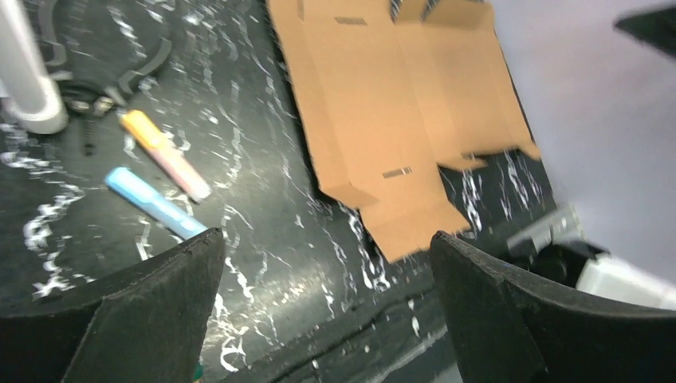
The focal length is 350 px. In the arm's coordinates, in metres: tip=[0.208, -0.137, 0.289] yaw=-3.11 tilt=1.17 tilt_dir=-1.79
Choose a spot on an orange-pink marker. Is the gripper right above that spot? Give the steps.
Orange-pink marker: pixel (163, 152)
Where the gripper would land: (206, 258)
Gap right in the picture ≈ -0.056 m
Gap up in the picture ≈ 0.110 m
Picture right, in the arm's axes = (cos(yaw), sin(yaw)) = (cos(-3.11), sin(-3.11)) = (-1.000, -0.032)
Picture up, in the arm's axes = (-sin(yaw), cos(yaw)) = (0.032, -1.000)
Move = gap right × picture right + gap up × picture up = -0.056 × (-1.000, -0.032) + 0.110 × (0.032, -1.000) = (0.060, -0.108) m
Target = tip + move = (0.208, -0.137) + (0.060, -0.108) = (0.268, -0.245) m
Distance to move = √(0.060² + (-0.108)²) = 0.124 m
Lined up (within 0.02 m)? 0.124 ≥ 0.02, so no
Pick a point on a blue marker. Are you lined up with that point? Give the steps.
Blue marker: pixel (155, 203)
Where the gripper would land: (206, 258)
Gap right in the picture ≈ -0.057 m
Gap up in the picture ≈ 0.054 m
Picture right, in the arm's axes = (cos(yaw), sin(yaw)) = (cos(-3.11), sin(-3.11)) = (-1.000, -0.032)
Picture up, in the arm's axes = (-sin(yaw), cos(yaw)) = (0.032, -1.000)
Move = gap right × picture right + gap up × picture up = -0.057 × (-1.000, -0.032) + 0.054 × (0.032, -1.000) = (0.059, -0.052) m
Target = tip + move = (0.208, -0.137) + (0.059, -0.052) = (0.267, -0.189) m
Distance to move = √(0.059² + (-0.052)²) = 0.079 m
Lined up (within 0.02 m)? 0.079 ≥ 0.02, so no
